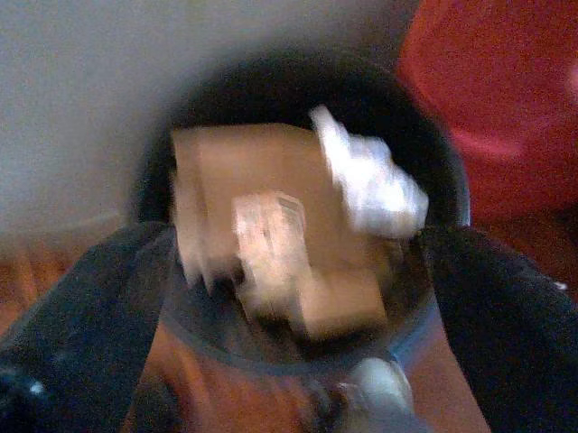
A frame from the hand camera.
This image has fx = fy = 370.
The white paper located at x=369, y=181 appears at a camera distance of 34 cm.
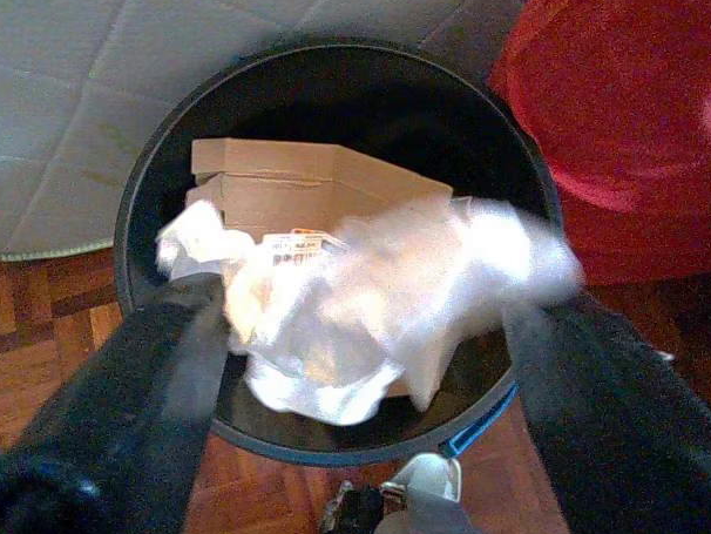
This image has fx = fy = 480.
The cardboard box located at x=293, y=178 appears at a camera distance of 40 cm.
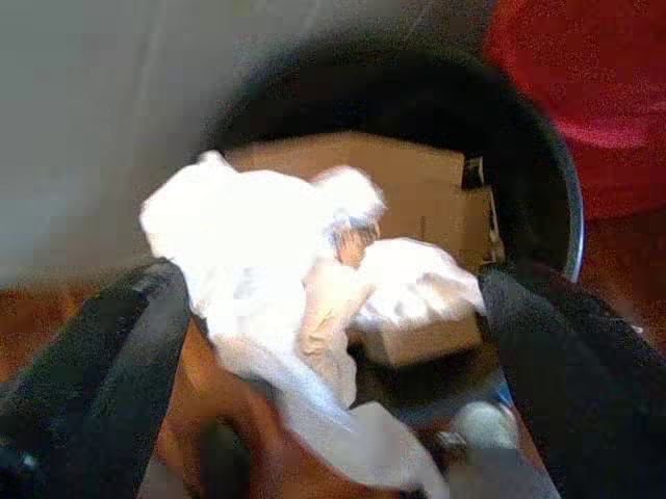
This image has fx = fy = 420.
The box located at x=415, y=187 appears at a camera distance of 39 cm.
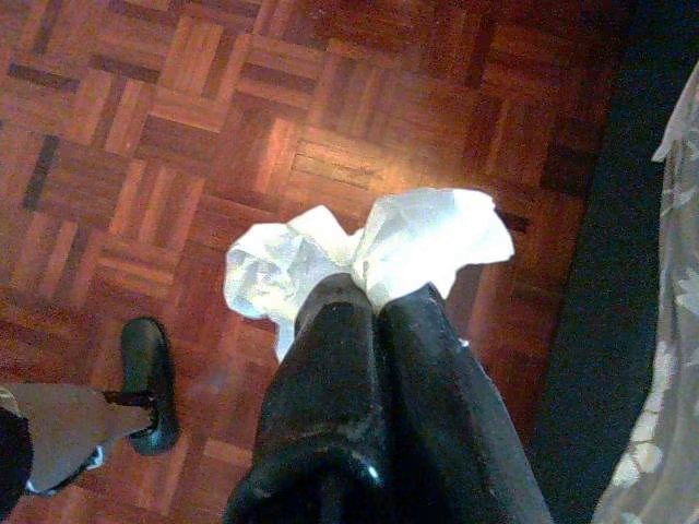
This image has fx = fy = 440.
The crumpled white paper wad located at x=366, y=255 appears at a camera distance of 8 cm.
